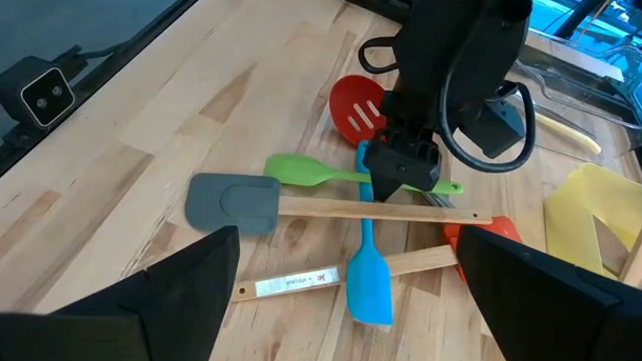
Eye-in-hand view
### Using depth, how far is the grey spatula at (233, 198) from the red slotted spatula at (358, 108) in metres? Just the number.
0.185

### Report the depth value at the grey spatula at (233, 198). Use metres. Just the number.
0.323

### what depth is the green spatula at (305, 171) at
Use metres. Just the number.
0.359

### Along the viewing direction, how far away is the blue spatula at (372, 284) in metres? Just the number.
0.290

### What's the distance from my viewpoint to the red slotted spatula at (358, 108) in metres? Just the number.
0.409

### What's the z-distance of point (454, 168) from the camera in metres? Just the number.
0.432

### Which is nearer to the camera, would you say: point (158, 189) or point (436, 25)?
point (436, 25)

